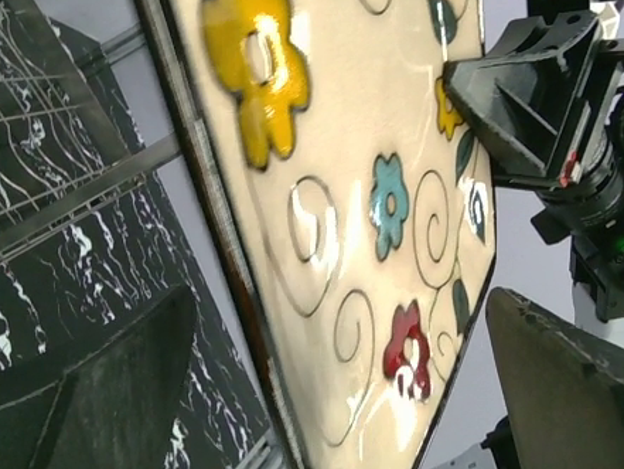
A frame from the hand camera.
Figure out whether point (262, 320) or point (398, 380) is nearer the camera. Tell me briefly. Looking at point (398, 380) and point (262, 320), the camera sits closer to point (262, 320).
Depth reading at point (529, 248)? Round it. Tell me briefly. The range from the camera to point (529, 248) is 32 inches.
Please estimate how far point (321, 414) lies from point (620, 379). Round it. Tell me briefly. The straight-line distance between point (321, 414) and point (620, 379) is 3 inches.
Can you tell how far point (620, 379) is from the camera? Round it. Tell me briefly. The distance between the lens and point (620, 379) is 3 inches.
